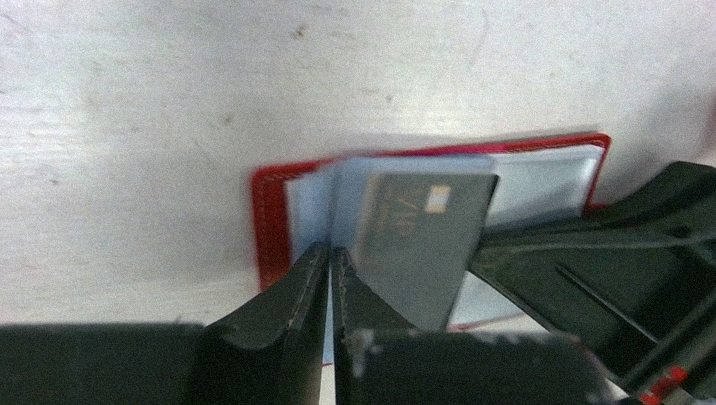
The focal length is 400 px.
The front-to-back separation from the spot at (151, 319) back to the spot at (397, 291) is 2 cm.
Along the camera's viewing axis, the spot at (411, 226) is 16 cm out.
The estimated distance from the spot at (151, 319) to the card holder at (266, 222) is 6 cm.
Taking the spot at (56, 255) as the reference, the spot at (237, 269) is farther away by 3 cm.
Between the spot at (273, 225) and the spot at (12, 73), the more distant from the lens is the spot at (273, 225).
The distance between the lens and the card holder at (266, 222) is 15 cm.
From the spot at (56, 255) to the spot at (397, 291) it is 12 cm.
